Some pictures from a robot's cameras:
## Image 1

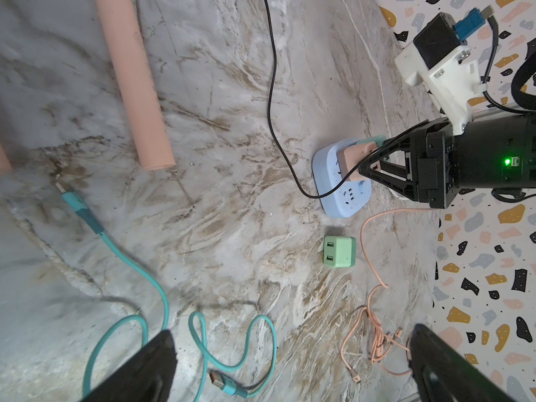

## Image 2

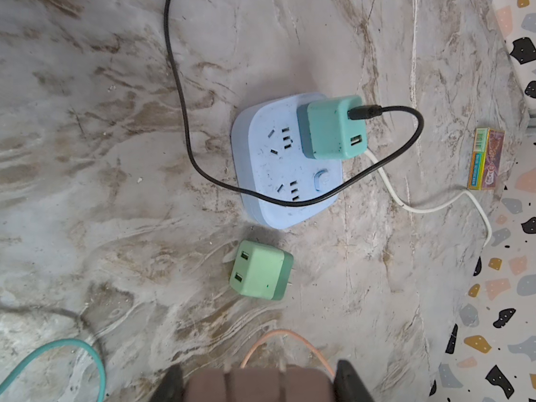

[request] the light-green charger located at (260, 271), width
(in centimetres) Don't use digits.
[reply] five centimetres
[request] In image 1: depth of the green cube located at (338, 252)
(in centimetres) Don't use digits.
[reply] thirty-two centimetres
